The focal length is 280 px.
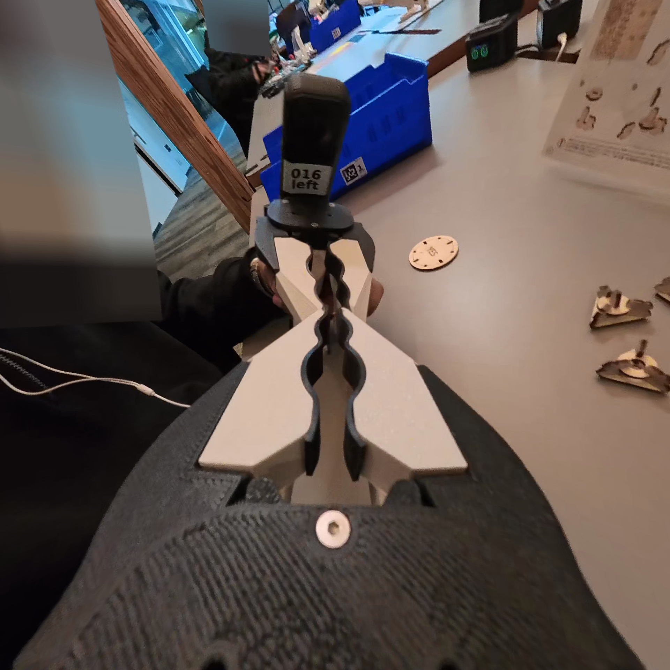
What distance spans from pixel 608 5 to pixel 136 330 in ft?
1.729

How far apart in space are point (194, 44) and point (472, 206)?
6.301m

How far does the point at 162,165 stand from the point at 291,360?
5.843m

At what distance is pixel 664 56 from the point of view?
0.206 metres

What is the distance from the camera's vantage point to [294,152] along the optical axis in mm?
209

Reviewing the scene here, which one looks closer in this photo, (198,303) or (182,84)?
(198,303)

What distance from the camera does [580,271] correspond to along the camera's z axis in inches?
9.13

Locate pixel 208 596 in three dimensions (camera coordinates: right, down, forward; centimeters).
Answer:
(-1.9, 3.9, 4.2)

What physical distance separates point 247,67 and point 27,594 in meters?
2.226

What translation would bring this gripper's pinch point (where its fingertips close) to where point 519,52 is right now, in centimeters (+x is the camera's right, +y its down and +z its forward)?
(32.9, -48.9, 34.9)

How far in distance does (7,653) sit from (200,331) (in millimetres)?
296

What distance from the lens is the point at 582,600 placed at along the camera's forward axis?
4.5 centimetres

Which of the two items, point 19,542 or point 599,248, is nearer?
point 19,542

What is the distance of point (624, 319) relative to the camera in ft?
0.636

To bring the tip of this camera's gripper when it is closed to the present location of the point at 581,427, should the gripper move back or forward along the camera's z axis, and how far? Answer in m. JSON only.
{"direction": "forward", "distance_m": 0.023}

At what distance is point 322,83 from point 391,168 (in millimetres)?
339

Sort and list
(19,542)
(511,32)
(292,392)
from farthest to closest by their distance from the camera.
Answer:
(511,32), (19,542), (292,392)

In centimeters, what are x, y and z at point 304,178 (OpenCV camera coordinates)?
(-2.5, -12.9, 23.1)

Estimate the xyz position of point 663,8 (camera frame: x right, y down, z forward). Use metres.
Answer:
(0.232, -0.231, 0.199)

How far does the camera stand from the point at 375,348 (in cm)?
10.3

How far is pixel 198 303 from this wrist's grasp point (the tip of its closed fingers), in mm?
294

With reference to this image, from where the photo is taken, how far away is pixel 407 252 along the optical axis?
1.121 ft

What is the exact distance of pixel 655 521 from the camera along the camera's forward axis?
0.143 m

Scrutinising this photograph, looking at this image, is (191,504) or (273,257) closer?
(191,504)

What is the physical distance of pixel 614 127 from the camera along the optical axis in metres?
0.245

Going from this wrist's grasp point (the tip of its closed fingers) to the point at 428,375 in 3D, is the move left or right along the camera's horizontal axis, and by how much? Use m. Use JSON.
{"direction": "right", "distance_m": 0.030}

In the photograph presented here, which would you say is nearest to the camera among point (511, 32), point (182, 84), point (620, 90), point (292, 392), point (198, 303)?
point (292, 392)
